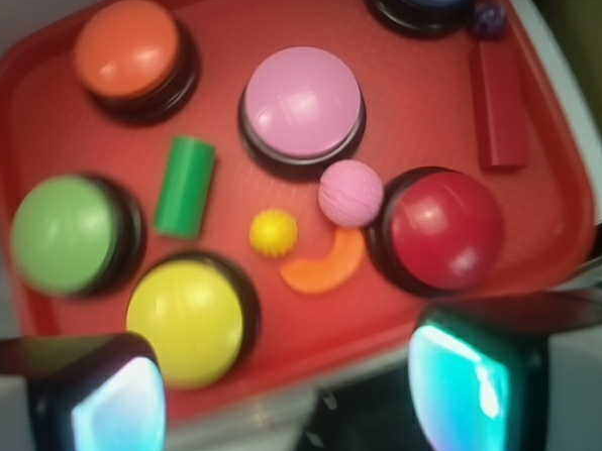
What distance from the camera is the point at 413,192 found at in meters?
0.203

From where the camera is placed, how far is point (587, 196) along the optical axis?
227 mm

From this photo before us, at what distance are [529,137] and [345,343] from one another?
7.92 inches

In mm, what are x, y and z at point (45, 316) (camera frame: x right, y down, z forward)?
(-179, 64, 217)

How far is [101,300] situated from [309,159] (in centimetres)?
17.2

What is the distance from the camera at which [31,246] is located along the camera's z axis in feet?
0.635

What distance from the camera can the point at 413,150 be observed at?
0.774 ft

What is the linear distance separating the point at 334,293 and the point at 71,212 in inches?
6.93

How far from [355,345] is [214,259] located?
0.106m

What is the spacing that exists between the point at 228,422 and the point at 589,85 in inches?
15.01

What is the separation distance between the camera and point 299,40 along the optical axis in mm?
242

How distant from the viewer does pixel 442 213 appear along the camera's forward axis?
0.651 feet

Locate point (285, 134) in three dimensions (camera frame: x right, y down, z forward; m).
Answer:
(-0.009, -0.055, 0.201)

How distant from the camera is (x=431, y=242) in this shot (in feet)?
0.651

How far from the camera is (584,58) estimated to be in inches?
10.05

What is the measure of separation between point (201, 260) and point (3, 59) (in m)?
0.232

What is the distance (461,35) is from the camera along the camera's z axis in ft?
0.809

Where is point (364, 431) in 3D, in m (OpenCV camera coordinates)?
(0.040, 0.130, 0.202)
